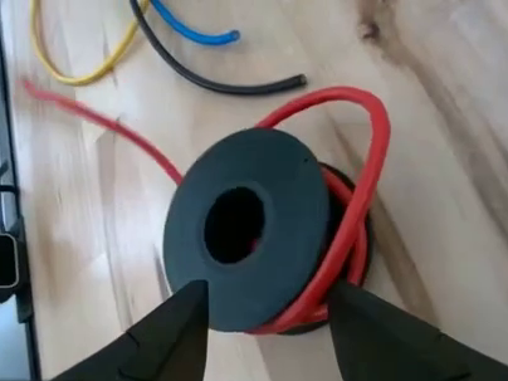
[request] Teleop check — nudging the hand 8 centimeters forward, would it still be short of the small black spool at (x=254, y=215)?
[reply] No
